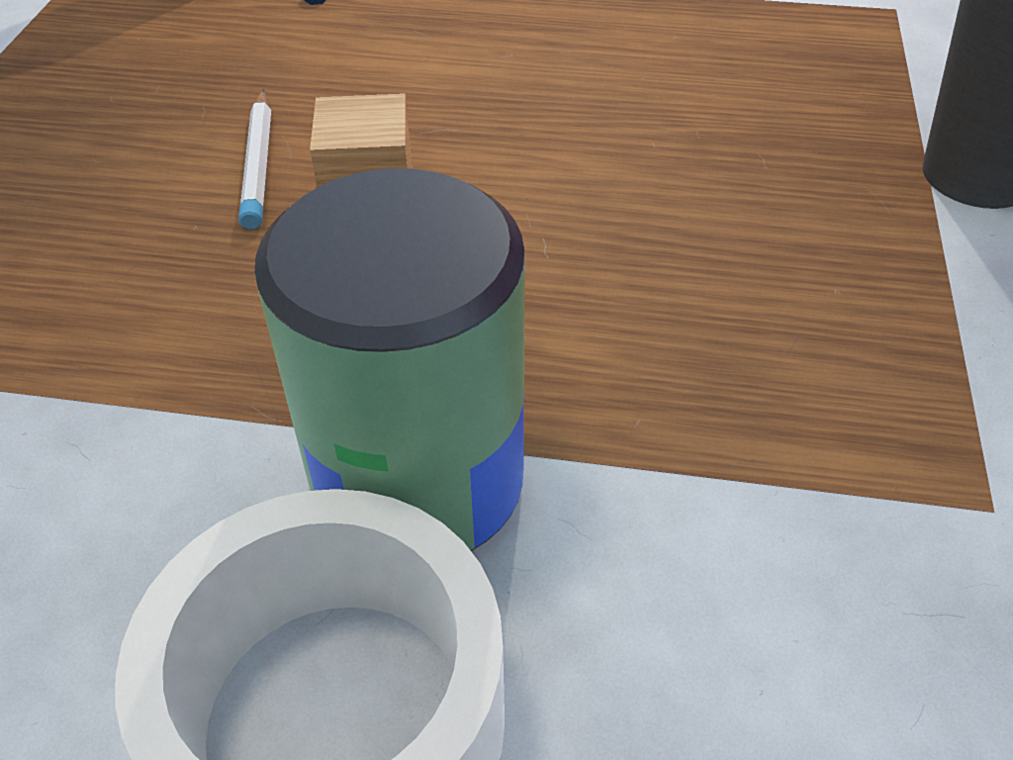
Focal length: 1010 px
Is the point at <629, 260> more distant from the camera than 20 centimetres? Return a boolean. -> true
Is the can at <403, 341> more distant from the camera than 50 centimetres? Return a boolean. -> false
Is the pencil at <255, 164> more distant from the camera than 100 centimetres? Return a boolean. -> false
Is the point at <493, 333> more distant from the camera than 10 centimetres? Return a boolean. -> true
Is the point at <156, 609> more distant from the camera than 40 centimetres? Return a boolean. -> false
